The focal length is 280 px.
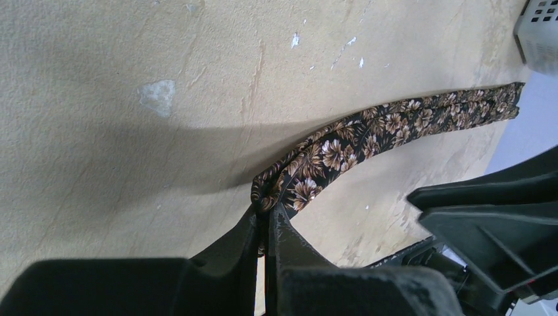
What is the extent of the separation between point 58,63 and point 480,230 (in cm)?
23.5

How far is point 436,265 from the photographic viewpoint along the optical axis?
506mm

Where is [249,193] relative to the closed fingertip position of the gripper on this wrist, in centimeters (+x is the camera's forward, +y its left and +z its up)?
(3.9, 1.5, 0.4)

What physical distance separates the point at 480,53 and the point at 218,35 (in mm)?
380

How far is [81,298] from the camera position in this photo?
3.1 cm

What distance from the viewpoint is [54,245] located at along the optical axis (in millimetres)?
122

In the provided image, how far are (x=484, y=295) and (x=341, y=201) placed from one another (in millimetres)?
352

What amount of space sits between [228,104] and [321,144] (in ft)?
0.232

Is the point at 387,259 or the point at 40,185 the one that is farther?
the point at 387,259

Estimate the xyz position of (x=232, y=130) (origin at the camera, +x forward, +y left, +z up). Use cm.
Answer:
(16.0, 2.9, 1.7)

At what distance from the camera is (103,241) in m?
0.136

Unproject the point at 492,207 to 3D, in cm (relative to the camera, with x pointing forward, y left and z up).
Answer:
(17.2, -12.9, -2.9)

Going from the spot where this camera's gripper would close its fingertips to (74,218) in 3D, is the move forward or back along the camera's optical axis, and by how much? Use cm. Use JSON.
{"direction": "back", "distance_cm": 2.5}

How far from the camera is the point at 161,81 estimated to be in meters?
0.126

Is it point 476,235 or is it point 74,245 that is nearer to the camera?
point 74,245

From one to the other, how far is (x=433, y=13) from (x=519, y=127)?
0.580 metres

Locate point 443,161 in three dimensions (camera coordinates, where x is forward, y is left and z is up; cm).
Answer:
(43.4, -24.8, -0.1)

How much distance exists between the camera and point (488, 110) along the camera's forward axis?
0.422 m

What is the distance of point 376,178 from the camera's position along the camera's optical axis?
0.992 ft

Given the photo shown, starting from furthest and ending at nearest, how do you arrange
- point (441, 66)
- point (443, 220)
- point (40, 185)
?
point (441, 66) → point (443, 220) → point (40, 185)

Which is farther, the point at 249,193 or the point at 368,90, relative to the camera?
the point at 368,90

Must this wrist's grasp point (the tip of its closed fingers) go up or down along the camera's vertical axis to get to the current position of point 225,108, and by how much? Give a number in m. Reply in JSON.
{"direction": "up", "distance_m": 0.053}

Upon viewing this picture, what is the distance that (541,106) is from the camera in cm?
62.8

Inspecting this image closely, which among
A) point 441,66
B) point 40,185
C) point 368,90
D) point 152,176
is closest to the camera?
point 40,185

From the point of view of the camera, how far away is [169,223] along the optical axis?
15.6 cm

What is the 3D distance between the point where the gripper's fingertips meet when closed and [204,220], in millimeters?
47

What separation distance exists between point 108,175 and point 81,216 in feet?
0.071
